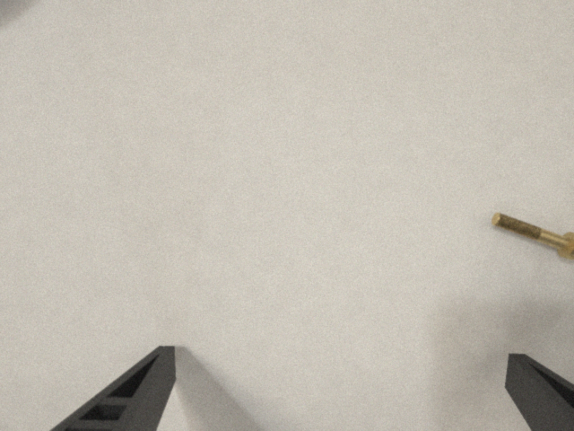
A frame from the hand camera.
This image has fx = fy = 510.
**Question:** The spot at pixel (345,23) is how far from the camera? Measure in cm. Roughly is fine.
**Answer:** Looks like 10 cm.

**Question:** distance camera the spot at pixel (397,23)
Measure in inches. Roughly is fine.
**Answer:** The spot at pixel (397,23) sits about 4 in away.

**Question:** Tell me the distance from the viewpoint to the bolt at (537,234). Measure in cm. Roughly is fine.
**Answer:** Maybe 11 cm.

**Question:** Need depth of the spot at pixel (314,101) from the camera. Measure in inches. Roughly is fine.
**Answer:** I'd say 4 in.

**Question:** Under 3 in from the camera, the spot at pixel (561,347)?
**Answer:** No

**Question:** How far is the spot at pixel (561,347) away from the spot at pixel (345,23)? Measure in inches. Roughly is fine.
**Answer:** Around 3 in, point to point.

